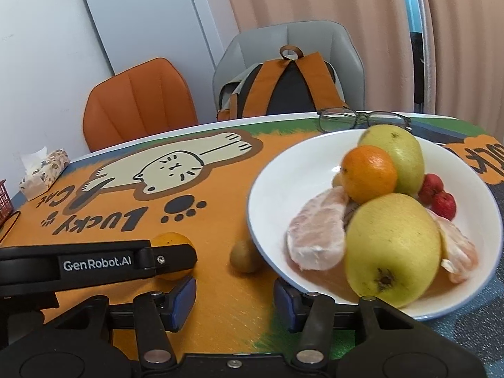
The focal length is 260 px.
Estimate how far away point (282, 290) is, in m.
0.117
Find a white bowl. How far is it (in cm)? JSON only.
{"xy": [303, 170], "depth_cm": 23.5}
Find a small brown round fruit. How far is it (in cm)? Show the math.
Location: (247, 260)
Edges: (235, 243), (253, 272)
Apparent span = √((253 - 235)² + (272 - 243)²) = 34 px
True span ≈ 2.5 cm
Distance = focal length · true span / apparent span = 260 · 2.5 / 34 = 19.1 cm
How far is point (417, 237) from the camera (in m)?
0.101
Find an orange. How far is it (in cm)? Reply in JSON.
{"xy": [369, 172], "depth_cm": 14.8}
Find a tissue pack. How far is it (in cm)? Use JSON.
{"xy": [38, 180], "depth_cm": 47.1}
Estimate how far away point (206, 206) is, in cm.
27.5
